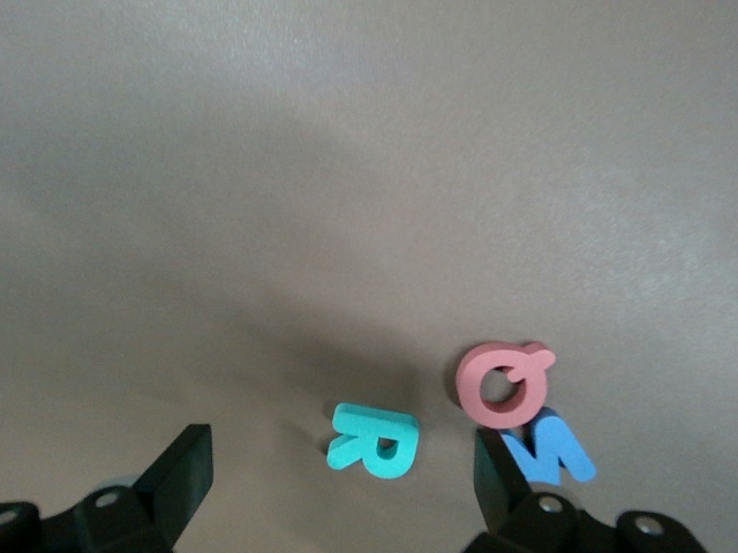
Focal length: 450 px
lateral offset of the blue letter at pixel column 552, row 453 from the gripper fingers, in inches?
3.1 to the right

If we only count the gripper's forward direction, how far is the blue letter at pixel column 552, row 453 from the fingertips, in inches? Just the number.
0.2

